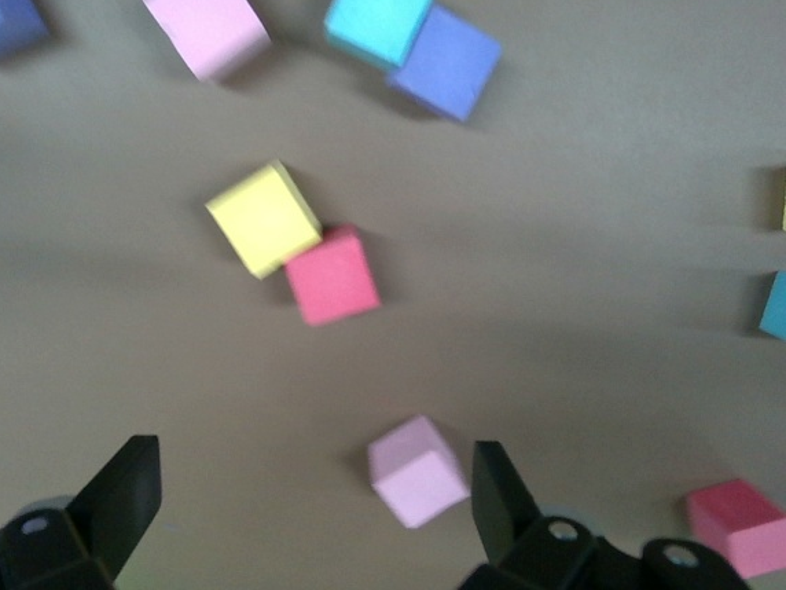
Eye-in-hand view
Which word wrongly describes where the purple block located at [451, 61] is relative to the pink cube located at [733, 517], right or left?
right
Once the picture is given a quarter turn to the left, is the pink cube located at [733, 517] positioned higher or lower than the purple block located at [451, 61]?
higher
